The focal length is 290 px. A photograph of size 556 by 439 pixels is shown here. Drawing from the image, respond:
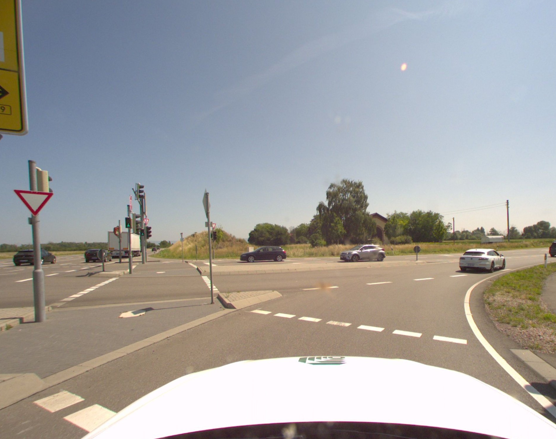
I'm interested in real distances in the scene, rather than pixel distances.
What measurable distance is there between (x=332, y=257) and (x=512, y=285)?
20.3 m

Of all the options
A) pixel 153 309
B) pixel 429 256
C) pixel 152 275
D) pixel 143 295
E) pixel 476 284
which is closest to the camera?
pixel 153 309

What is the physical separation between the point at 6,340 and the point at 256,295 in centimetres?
493

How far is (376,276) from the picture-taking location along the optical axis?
14294 mm

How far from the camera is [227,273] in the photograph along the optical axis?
16484mm

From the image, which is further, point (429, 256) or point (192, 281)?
point (429, 256)

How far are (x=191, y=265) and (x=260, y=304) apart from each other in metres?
17.5

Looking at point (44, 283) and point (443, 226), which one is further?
point (443, 226)

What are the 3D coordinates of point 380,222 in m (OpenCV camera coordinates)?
(26.23, 0.56, 69.47)

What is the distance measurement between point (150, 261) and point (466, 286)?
1163 inches

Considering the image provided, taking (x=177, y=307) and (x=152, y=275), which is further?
(x=152, y=275)

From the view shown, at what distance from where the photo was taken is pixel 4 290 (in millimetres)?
11689

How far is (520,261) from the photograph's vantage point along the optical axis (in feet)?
73.7

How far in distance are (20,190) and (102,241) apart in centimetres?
4253

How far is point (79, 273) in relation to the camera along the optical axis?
18.6 metres

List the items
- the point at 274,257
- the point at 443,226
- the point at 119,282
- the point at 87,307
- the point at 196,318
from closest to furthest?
the point at 196,318
the point at 87,307
the point at 119,282
the point at 274,257
the point at 443,226

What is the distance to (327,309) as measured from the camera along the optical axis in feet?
22.3

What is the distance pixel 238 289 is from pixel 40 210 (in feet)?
19.1

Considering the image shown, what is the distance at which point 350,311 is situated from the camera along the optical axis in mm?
6528

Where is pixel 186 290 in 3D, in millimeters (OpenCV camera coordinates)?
(-3174, 2530, 10521)

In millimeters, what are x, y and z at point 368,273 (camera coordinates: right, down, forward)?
(5272, 3042, 15711)

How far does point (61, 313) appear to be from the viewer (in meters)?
7.16

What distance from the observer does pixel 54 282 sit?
45.4 feet
